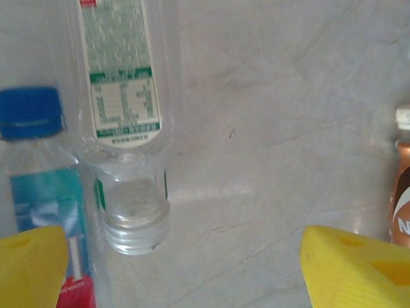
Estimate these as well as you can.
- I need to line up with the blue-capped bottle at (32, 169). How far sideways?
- Left by 3.5 in
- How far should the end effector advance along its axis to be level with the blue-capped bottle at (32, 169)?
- 3.6 in
